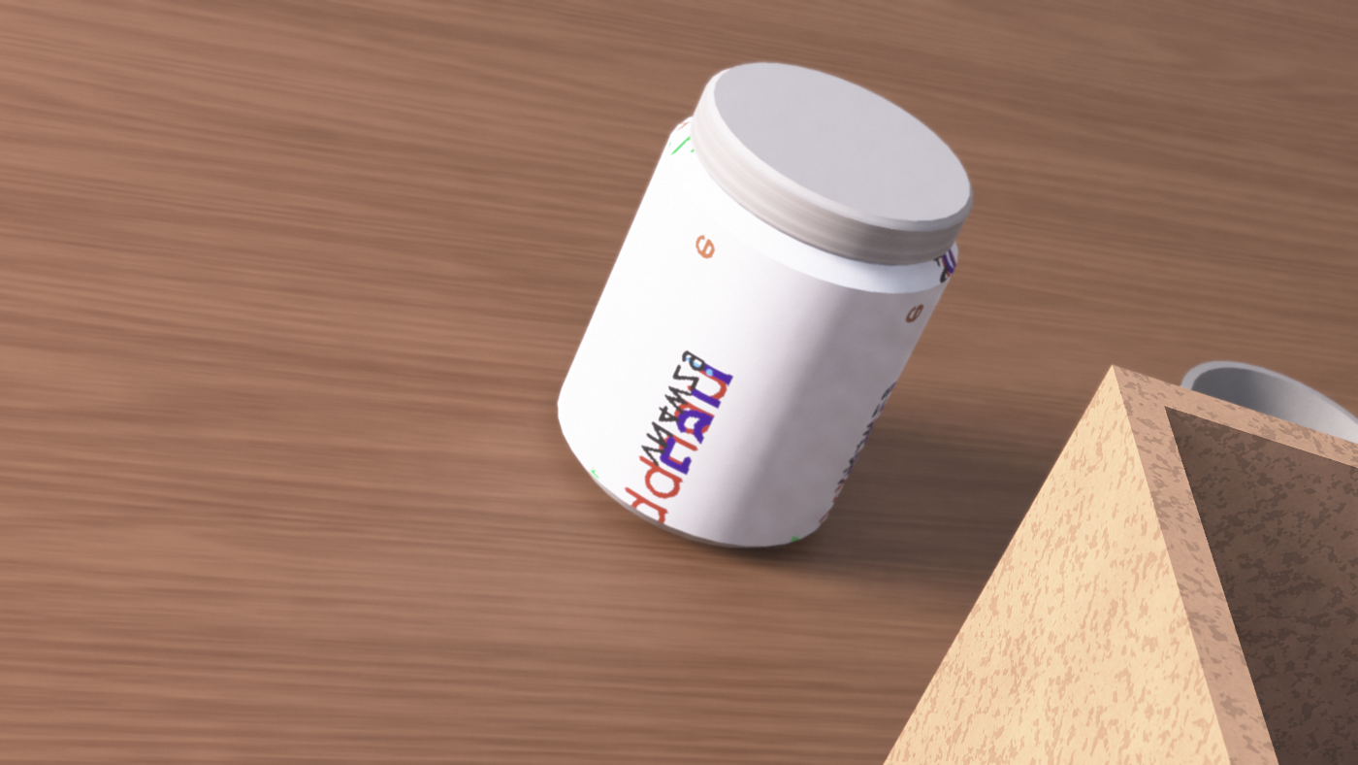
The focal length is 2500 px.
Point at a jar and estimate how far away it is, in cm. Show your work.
Location: (763, 305)
Edges: (652, 523), (868, 90)
Span in pixels = sqrt((868 - 652)**2 + (523 - 90)**2) = 484 px
Actual span ~ 13.8 cm
Depth = focal length * actual span / span in pixels = 2500 * 13.8 / 484 = 71.3 cm
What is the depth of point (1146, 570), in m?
0.372
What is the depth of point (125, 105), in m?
0.792
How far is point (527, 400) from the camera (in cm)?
74.2
